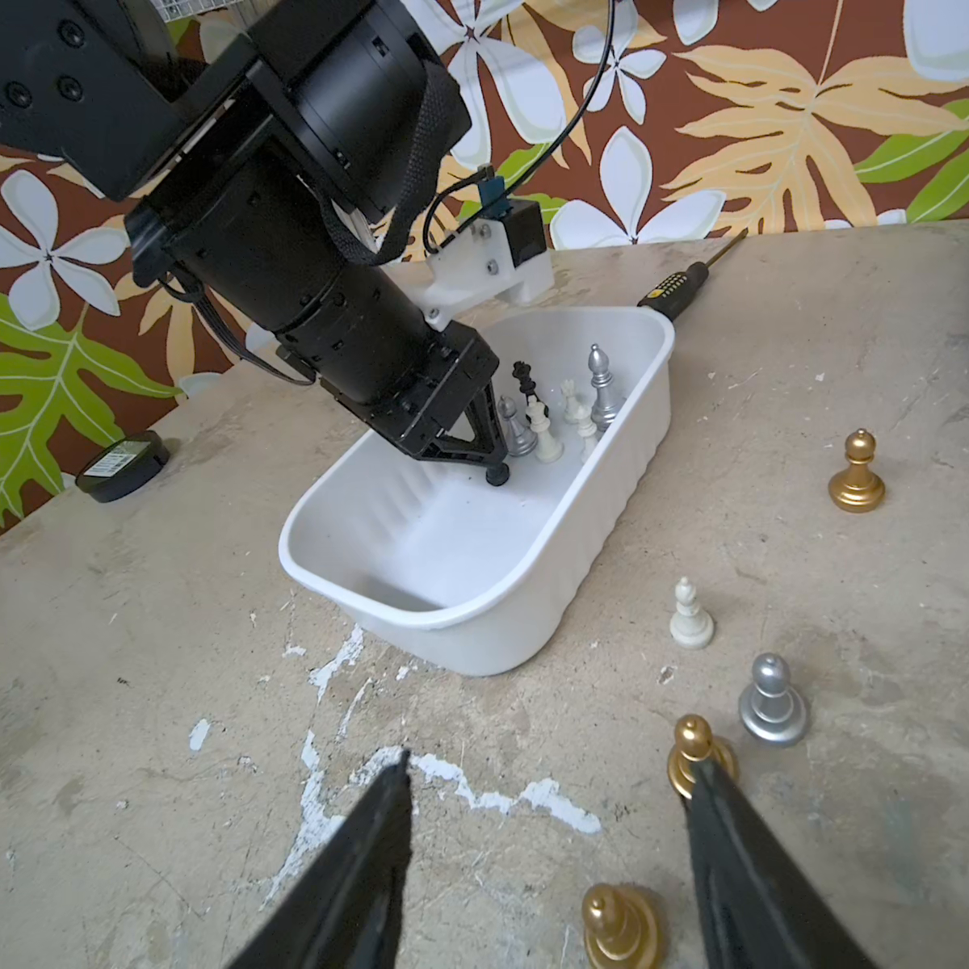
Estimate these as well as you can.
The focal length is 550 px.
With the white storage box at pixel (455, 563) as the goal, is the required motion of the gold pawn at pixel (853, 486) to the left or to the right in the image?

left

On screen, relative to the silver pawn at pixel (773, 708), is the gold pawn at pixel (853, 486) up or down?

up

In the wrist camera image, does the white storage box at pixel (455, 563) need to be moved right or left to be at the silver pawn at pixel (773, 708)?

right

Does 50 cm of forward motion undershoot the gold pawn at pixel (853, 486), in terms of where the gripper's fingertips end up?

no

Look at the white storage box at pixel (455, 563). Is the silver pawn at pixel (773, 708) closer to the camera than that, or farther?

closer

